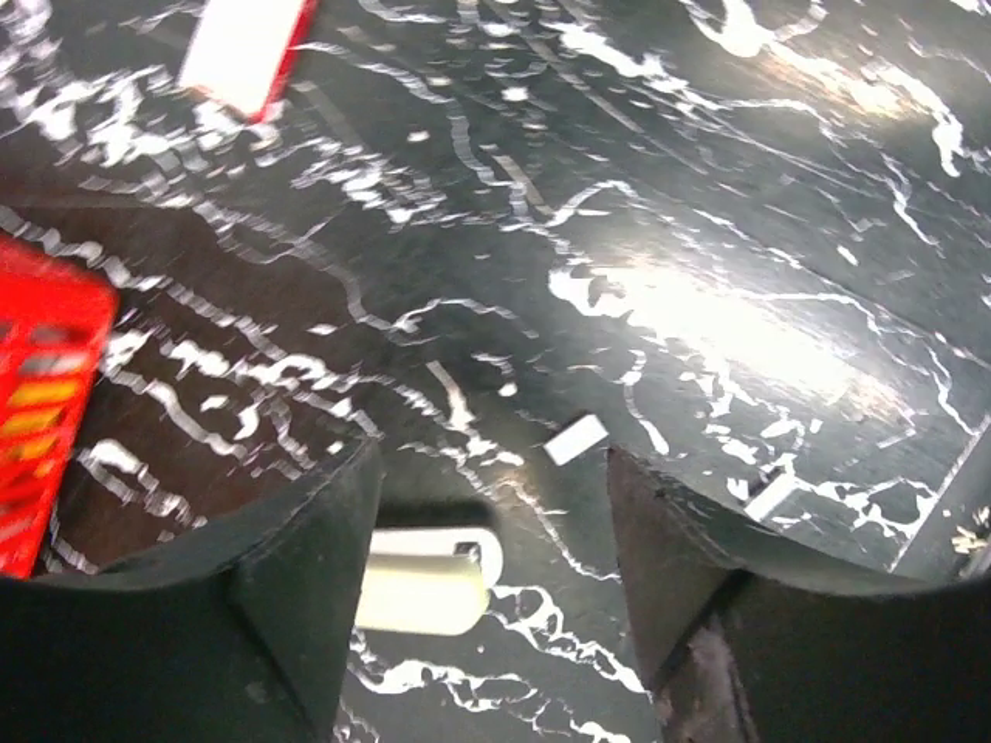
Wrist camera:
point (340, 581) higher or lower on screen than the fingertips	Lower.
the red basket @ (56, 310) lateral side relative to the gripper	Left.
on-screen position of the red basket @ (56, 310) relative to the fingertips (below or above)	Above.
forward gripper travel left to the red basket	10.3 cm.
